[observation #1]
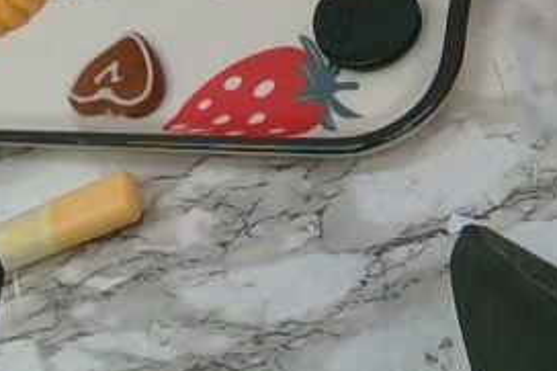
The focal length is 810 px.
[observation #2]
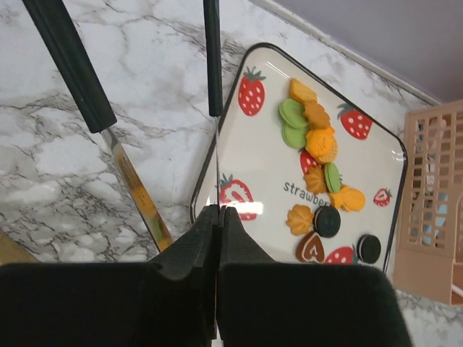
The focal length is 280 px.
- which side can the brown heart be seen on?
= right
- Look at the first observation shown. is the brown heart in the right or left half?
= left
